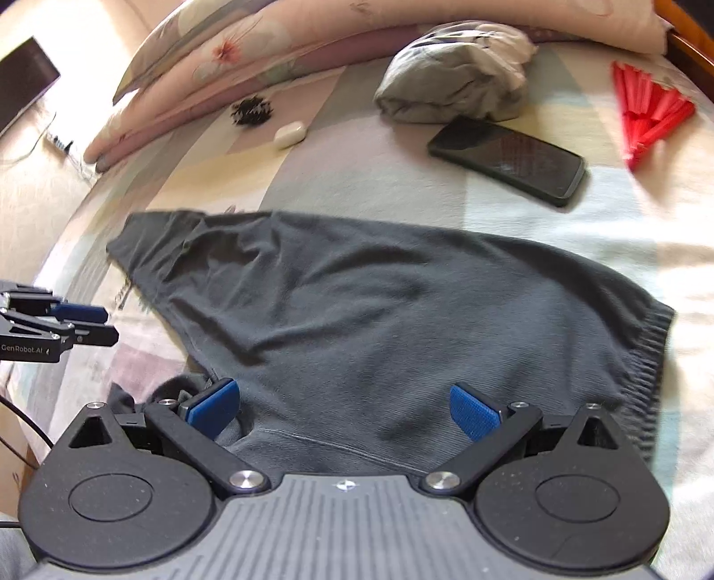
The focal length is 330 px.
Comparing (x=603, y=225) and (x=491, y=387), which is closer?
(x=491, y=387)

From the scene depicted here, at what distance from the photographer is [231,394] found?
0.122 metres

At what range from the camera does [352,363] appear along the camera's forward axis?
23.0cm

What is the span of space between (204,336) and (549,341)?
0.296m

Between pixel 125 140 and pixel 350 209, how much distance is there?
1113 millimetres

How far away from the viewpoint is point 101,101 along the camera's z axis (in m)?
1.377

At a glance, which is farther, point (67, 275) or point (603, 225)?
point (67, 275)

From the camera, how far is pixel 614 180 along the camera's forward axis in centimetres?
22.3

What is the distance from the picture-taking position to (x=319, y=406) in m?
0.219

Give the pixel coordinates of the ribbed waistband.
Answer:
(646, 357)

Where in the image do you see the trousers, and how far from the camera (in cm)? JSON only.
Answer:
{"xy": [401, 312], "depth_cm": 23.9}

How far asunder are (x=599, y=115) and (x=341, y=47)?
49.8cm

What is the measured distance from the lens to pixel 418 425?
19.0cm

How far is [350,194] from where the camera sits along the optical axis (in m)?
0.332

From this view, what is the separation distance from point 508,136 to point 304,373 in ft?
1.016

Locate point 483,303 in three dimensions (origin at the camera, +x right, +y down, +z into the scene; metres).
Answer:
(0.094, -0.003, 0.216)

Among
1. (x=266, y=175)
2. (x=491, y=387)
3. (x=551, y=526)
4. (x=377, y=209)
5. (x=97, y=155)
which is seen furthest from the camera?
(x=97, y=155)

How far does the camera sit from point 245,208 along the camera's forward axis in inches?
15.75

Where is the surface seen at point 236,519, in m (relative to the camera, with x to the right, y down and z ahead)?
(-0.019, 0.037, 0.047)
